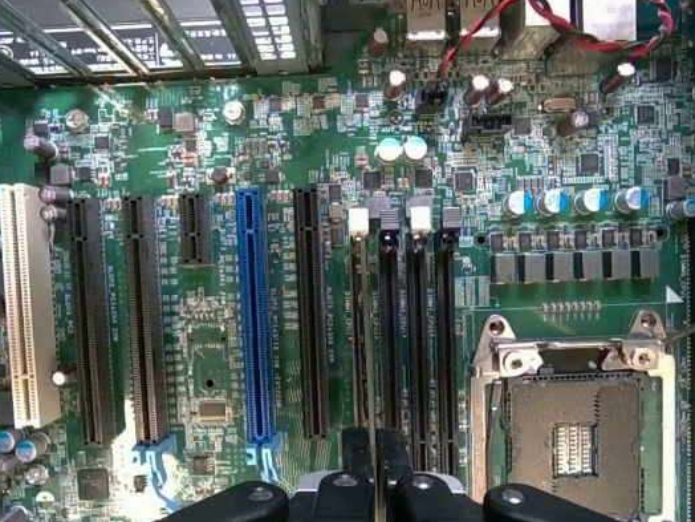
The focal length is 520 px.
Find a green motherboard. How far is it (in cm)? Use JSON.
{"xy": [212, 363], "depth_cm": 19.7}
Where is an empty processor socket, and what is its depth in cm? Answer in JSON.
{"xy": [570, 441], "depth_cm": 19.4}
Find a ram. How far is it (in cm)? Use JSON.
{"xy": [365, 363], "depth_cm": 19.1}
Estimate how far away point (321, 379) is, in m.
0.19
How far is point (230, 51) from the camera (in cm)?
17.9
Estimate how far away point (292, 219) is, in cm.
19.4
